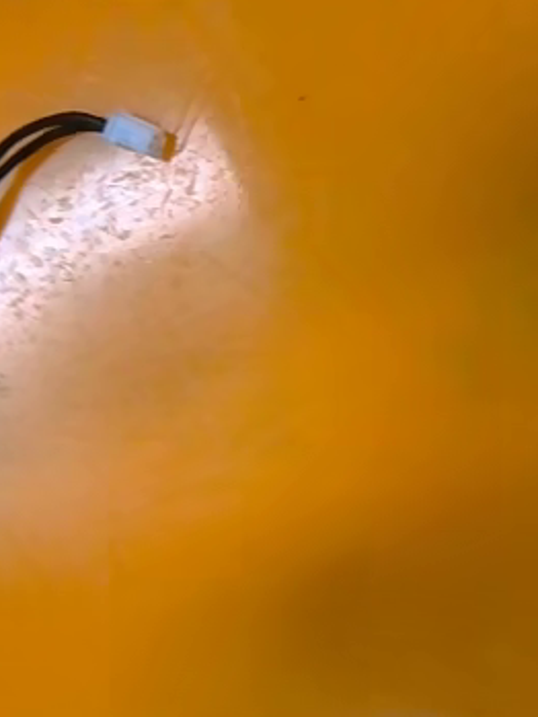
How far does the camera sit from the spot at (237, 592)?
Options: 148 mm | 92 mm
148 mm
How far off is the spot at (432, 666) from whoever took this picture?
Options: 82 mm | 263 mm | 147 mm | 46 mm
147 mm
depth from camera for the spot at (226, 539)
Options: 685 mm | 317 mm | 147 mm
147 mm
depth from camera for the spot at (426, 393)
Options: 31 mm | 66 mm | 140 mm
140 mm
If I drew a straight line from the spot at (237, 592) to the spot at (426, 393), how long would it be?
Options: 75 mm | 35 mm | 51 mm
51 mm
